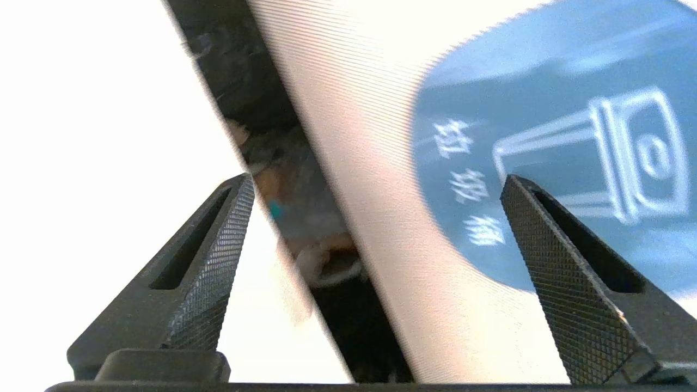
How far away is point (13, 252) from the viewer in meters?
0.184

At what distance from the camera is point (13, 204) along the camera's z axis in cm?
16.3
